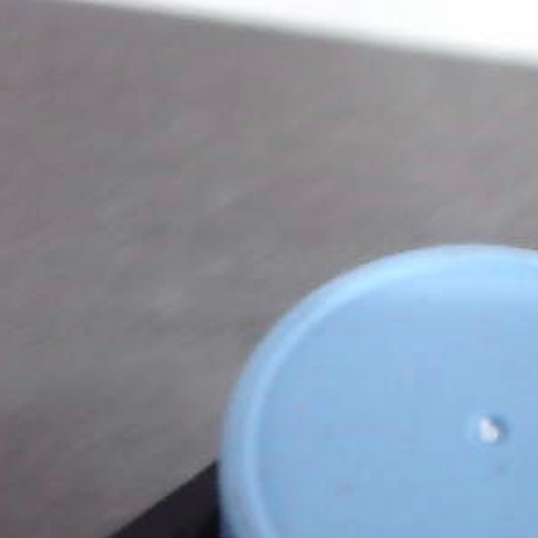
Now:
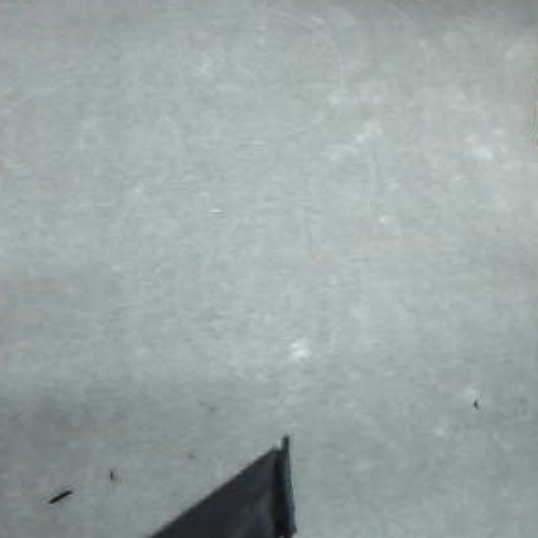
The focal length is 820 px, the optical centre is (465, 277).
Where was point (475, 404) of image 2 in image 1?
out of view
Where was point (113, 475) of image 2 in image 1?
out of view
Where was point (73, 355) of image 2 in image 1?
out of view
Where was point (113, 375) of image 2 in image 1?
out of view
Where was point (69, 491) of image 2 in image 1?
out of view
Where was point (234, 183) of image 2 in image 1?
out of view
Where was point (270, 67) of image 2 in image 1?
out of view
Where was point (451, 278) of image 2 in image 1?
out of view
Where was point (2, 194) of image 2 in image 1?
out of view
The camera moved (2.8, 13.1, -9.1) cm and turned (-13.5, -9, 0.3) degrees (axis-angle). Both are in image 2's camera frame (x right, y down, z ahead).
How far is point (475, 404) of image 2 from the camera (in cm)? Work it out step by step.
In image 1: out of view, so can't triangulate
Depth: about 36.1 cm
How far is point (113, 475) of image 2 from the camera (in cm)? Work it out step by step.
In image 1: out of view, so can't triangulate
Depth: about 31.3 cm
